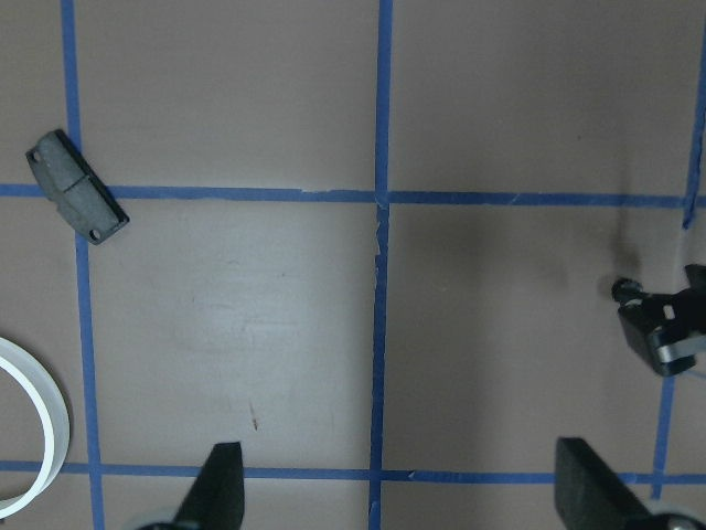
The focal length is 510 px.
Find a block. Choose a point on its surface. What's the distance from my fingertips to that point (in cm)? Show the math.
Where the fingertips would meet: pixel (395, 450), depth ~ 16.0 cm
Block: pixel (74, 189), depth ~ 39.3 cm
Forward = object depth - fingertip depth = 39.3 - 16.0 = 23.3 cm
Right of the fingertips ~ -22.9 cm
Down from the fingertips ~ -11.7 cm
Straight-line distance = sqrt(forward**2 + right**2 + down**2) = sqrt(23.3**2 + (-22.9)**2 + (-11.7)**2) = 34.7 cm
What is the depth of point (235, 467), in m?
0.136
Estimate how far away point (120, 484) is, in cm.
44.4
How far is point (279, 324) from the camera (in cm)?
42.0
